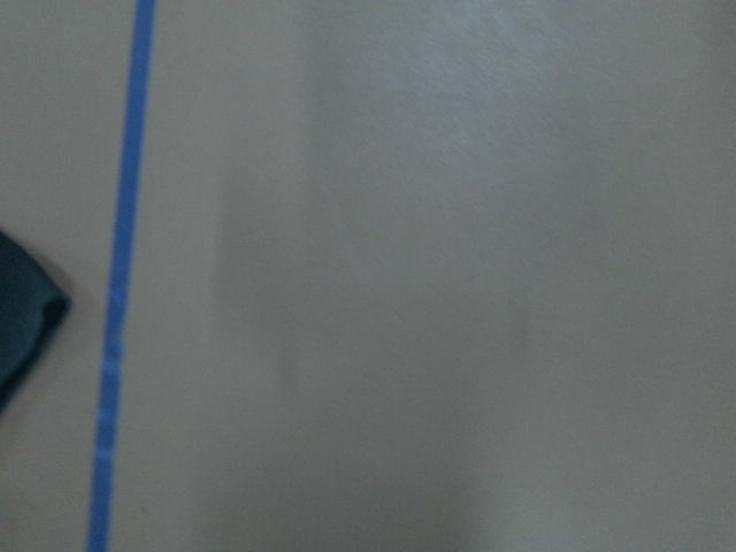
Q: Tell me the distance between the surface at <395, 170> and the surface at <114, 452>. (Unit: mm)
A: 181 mm
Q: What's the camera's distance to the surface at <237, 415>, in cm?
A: 23.8 cm
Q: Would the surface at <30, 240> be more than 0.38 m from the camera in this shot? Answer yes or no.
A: no
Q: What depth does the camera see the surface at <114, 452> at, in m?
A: 0.242 m
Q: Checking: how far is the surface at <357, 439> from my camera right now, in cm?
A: 23.2 cm
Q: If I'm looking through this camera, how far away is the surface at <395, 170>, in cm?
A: 23.9 cm
